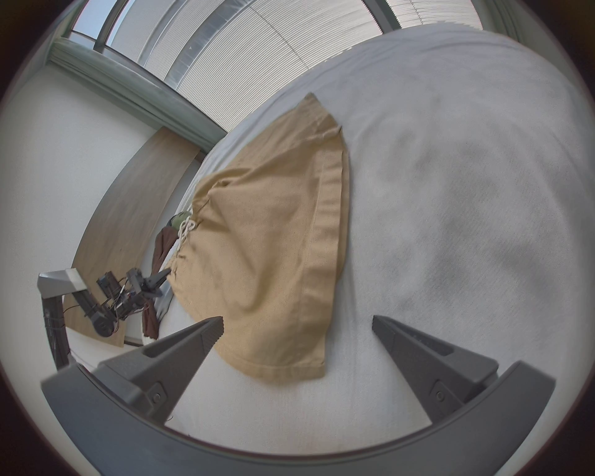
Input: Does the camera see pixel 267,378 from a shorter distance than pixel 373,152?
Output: Yes
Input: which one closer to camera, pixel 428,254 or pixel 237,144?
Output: Pixel 428,254
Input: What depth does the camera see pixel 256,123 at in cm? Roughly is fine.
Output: Roughly 52 centimetres
